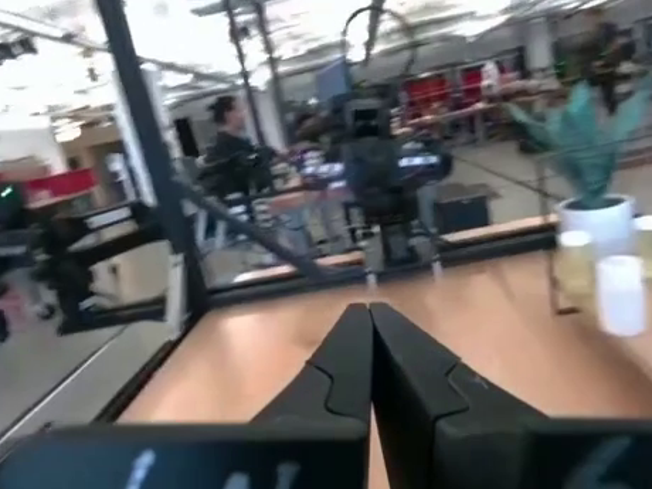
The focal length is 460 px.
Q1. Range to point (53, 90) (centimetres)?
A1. 407.2 centimetres

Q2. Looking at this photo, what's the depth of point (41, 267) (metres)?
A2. 0.788 metres

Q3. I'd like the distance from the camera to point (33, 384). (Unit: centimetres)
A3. 251.3 centimetres

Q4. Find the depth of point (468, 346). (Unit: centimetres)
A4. 49.8 centimetres

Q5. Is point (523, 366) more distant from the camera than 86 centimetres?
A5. No

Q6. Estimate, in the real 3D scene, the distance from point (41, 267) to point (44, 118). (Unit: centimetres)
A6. 403.5 centimetres

